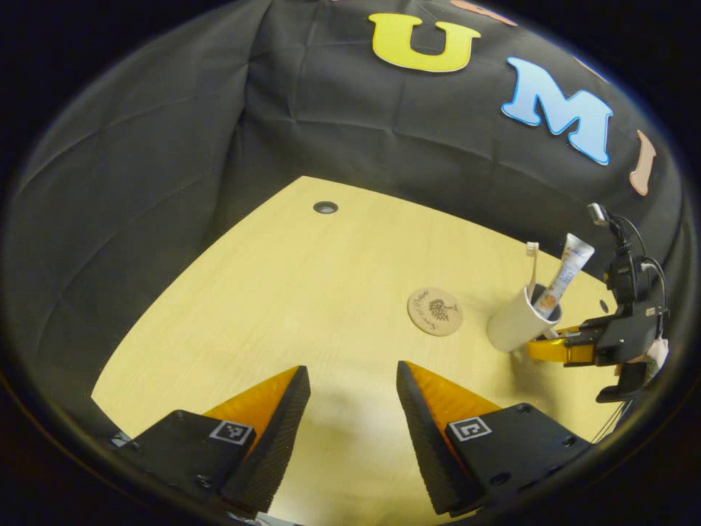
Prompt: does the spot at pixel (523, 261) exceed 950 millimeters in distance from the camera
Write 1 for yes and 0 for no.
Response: 0

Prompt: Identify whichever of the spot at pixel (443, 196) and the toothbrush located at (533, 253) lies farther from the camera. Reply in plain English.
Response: In terms of distance to the camera, between the spot at pixel (443, 196) and the toothbrush located at (533, 253) the larger belongs to the spot at pixel (443, 196).

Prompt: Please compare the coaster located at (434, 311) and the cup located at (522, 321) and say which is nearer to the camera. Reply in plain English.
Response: Comparing how far the coaster located at (434, 311) and the cup located at (522, 321) are from the camera, the nearer is the cup.

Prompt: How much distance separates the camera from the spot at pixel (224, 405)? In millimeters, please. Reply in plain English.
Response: From the lens, the spot at pixel (224, 405) is about 79 millimeters away.

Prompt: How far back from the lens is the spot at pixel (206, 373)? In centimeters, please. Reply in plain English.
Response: From the viewpoint of this photo, the spot at pixel (206, 373) is 20.8 centimeters away.

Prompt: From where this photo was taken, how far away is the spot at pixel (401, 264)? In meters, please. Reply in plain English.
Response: The camera sees the spot at pixel (401, 264) at a depth of 0.401 meters.

